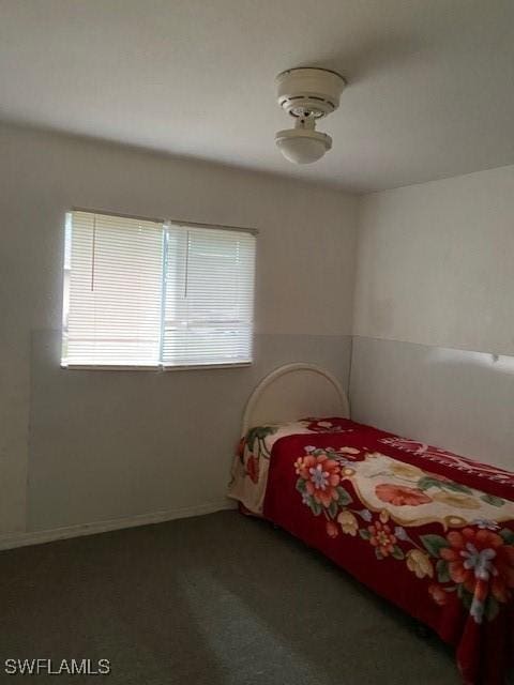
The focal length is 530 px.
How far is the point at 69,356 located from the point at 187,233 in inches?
40.7

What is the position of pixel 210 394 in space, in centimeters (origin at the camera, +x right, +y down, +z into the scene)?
(-31, 34, 351)

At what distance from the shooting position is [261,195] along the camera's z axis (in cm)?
359

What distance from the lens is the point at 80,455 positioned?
3131 mm

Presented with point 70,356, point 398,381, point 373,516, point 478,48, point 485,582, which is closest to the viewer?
point 478,48

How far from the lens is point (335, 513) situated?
2805mm

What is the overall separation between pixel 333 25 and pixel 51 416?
2.42m

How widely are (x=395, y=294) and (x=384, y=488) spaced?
5.18 ft

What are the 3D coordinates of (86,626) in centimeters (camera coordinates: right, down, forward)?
(-74, 123, 231)

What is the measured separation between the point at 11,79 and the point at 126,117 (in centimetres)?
54

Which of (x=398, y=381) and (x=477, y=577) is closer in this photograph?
(x=477, y=577)

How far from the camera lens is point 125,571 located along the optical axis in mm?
2791

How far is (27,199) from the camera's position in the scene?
113 inches

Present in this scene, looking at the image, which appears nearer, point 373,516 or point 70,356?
point 373,516

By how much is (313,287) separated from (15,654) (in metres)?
2.77

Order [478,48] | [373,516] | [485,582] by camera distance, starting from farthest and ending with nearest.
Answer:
[373,516], [485,582], [478,48]

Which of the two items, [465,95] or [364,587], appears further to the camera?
[364,587]

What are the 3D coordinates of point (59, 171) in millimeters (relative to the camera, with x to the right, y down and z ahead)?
(-1086, -939, 2934)

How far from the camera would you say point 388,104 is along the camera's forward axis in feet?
7.28

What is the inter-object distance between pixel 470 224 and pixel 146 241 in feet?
6.44

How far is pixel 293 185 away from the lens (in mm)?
3717

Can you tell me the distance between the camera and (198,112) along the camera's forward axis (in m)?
2.41

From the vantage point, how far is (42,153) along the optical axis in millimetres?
2881
